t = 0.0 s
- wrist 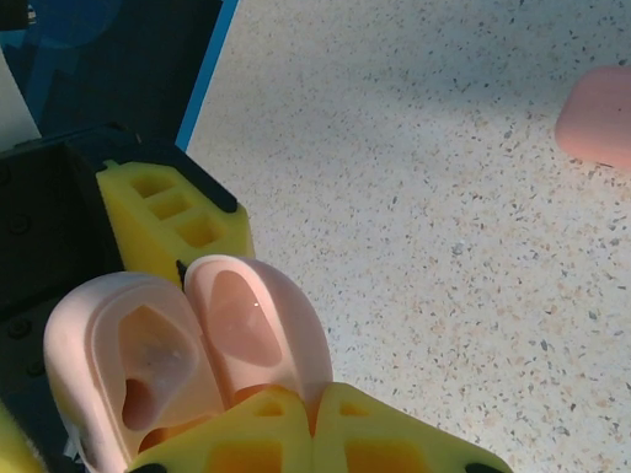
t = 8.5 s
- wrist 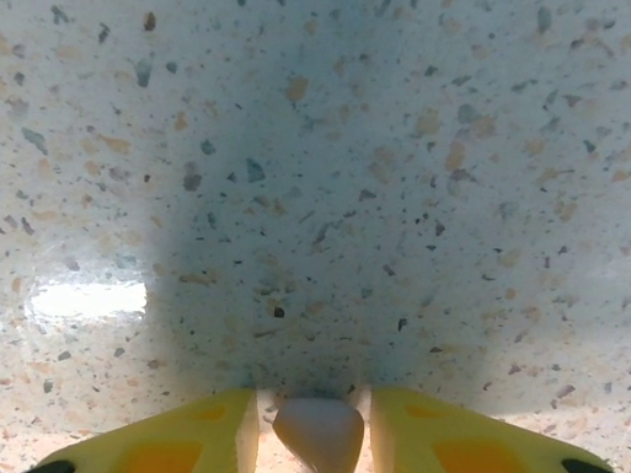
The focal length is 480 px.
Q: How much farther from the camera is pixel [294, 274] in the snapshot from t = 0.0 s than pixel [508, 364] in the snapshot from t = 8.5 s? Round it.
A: 12 inches.
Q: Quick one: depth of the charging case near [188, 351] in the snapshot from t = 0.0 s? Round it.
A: About 3 inches.
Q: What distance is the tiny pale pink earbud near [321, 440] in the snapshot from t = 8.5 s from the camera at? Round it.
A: About 3 inches.
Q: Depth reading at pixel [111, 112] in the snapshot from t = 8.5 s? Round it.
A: About 3 inches.
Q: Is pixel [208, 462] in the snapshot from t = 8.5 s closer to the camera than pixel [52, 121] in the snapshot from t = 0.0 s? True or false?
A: True.
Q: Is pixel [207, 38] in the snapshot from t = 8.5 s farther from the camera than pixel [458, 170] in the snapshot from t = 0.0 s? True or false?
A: False.
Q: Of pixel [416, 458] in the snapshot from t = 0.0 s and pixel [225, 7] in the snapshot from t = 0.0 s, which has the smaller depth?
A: Pixel [416, 458] in the snapshot from t = 0.0 s.
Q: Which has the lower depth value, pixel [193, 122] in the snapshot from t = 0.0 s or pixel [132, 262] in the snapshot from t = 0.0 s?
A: Pixel [132, 262] in the snapshot from t = 0.0 s.
